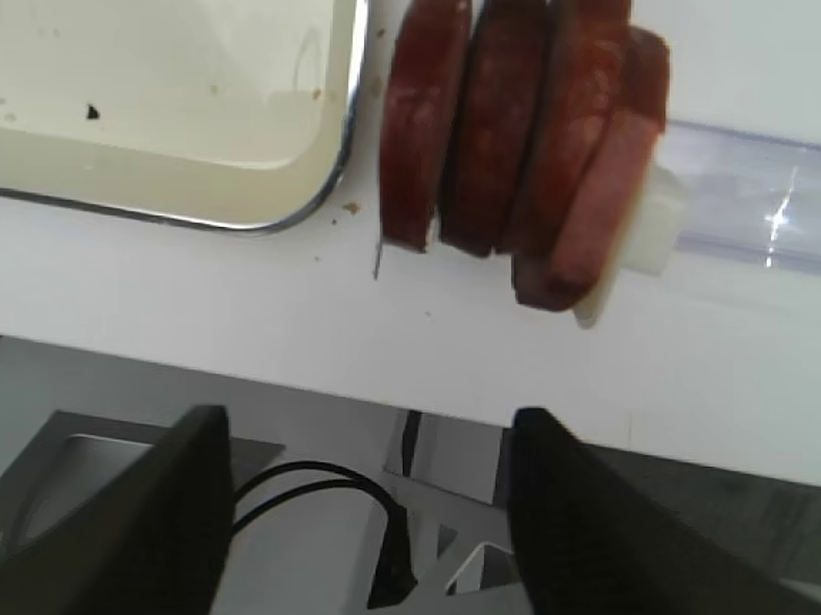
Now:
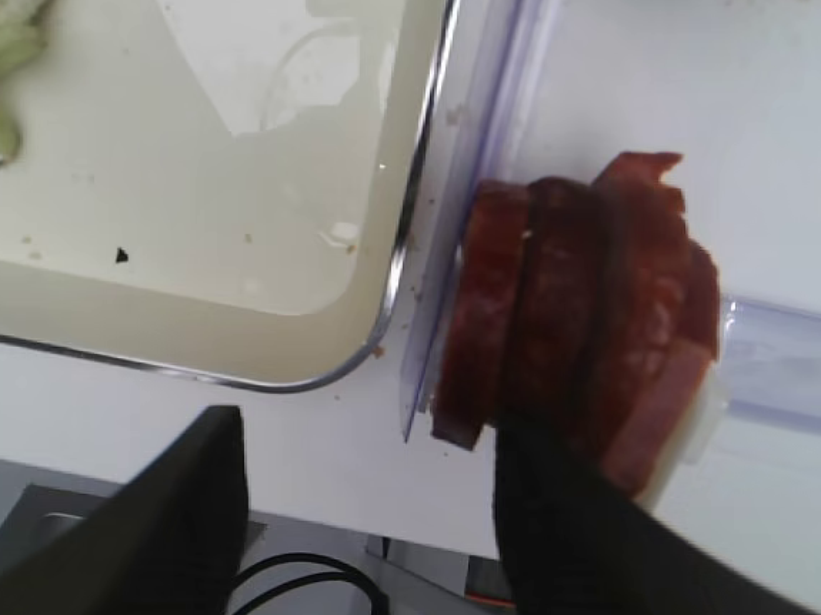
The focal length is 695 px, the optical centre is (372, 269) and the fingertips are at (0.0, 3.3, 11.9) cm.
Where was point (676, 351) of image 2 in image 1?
[620, 123]
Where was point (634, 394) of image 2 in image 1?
[576, 166]
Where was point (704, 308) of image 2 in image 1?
[652, 82]
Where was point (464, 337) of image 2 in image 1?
[397, 124]
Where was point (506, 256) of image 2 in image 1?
[439, 31]
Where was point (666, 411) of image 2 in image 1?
[614, 192]
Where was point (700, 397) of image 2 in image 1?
[650, 177]
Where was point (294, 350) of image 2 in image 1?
[265, 197]
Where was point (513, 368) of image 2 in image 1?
[461, 166]
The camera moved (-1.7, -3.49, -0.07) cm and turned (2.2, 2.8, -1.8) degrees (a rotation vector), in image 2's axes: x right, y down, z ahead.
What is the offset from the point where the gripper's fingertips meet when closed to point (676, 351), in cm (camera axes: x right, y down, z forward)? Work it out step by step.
Same point in image 1: (620, 123)
Lens distortion: small
With the camera's turn undone = (620, 123) rotated by (-2.2, -2.8, 1.8) degrees = (585, 160)
Shift in y = 160 - 351 = -191 px
Pixels from centre = 160 - 269 = -109 px
Depth = (focal length · move down - pixels from centre · move ahead) / shift = (695 · (-3.49) - (-109) · (-0.07)) / (-191) = (-2425.55 - 7.63) / (-191) = -2433.18 / (-191) = 12.7 cm
Right of the camera = (x - centre x) · depth / focal length = (676 - 372) · 12.7 / 695 = 5.6 cm
Down from the camera = (y - centre y) · depth / focal length = (351 - 269) · 12.7 / 695 = 1.5 cm
From the fingertips = (right, down, depth) - fingertips = (5.6, 1.5, 12.7) - (0.0, 3.3, 11.9) = (5.6, -1.8, 0.8) cm
Would closing now pinch that exact spot? no
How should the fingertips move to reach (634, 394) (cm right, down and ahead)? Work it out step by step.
Same point in image 1: (576, 166)
Lens distortion: small
With the camera's turn undone = (576, 166) rotated by (-2.2, -2.8, 1.8) degrees = (541, 200)
Shift in y = 200 - 394 = -194 px
Pixels from centre = 200 - 269 = -69 px
Depth = (focal length · move down - pixels from centre · move ahead) / shift = (695 · (-3.49) - (-69) · (-0.07)) / (-194) = (-2425.55 - 4.83) / (-194) = -2430.38 / (-194) = 12.5 cm
Right of the camera = (x - centre x) · depth / focal length = (634 - 372) · 12.5 / 695 = 4.7 cm
Down from the camera = (y - centre y) · depth / focal length = (394 - 269) · 12.5 / 695 = 2.2 cm
From the fingertips = (right, down, depth) - fingertips = (4.7, 2.2, 12.5) - (0.0, 3.3, 11.9) = (4.7, -1.1, 0.6) cm
Would closing now pinch that exact spot? maybe
